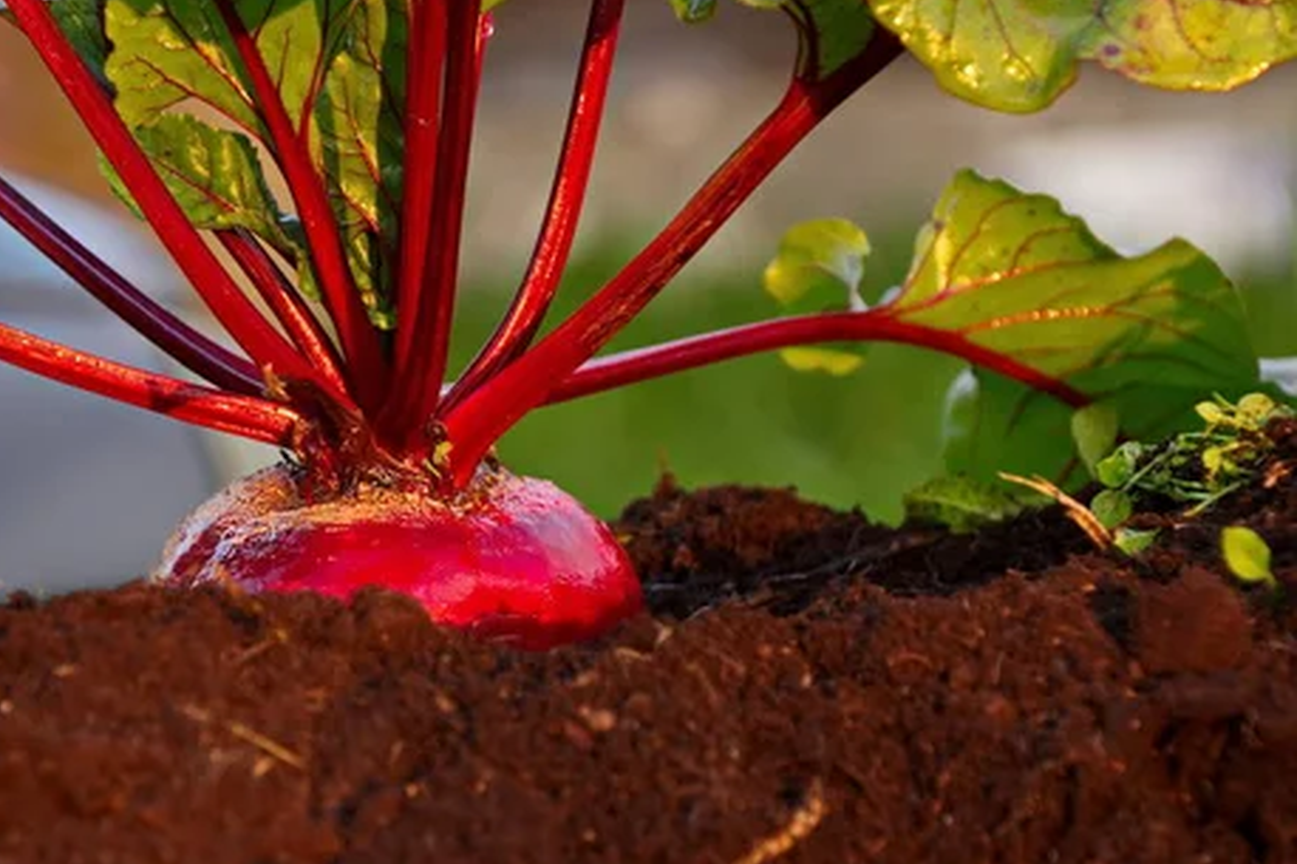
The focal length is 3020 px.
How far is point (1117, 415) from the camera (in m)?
0.539
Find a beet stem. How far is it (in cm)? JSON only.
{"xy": [570, 162], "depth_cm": 50.5}
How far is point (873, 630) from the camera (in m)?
0.411
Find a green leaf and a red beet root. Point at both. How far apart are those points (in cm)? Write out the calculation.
Green leaf: at (1066, 327), depth ≈ 53.1 cm
Red beet root: at (420, 553), depth ≈ 45.7 cm
Offset across the image ≈ 11.8 cm
Depth offset = 53.1 - 45.7 = 7.4 cm
Total distance = √(offset across the image² + depth offset²) = √(11.8² + 7.4²) = 13.9 cm
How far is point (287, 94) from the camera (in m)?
0.482
